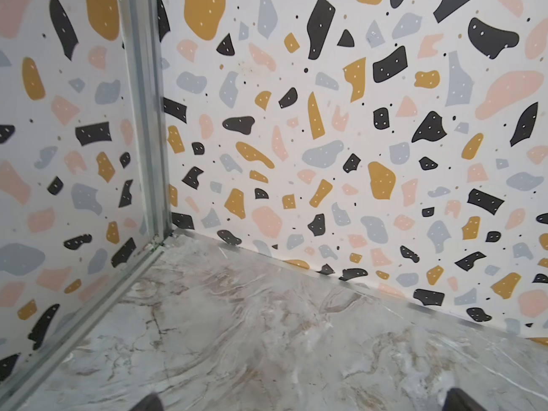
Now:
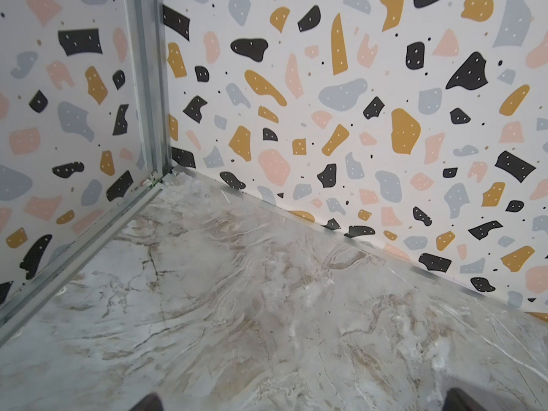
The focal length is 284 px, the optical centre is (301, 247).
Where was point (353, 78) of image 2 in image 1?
[330, 140]
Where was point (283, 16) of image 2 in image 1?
[266, 98]
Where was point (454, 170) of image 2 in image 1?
[431, 209]
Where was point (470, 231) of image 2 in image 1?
[457, 263]
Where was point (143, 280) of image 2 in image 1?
[147, 340]
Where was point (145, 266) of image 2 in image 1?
[148, 326]
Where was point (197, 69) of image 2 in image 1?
[194, 145]
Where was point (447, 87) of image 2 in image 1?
[413, 140]
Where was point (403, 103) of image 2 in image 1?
[376, 157]
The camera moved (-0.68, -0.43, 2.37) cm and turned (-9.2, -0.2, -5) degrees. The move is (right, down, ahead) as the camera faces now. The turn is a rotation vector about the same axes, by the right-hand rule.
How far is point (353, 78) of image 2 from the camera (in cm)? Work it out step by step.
In image 1: (330, 140)
Lens distortion: small, but non-square pixels can throw off triangulation
Estimated depth ≈ 36.9 cm
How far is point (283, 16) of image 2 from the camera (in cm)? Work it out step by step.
In image 1: (266, 98)
Lens distortion: small, but non-square pixels can throw off triangulation
Estimated depth ≈ 34.4 cm
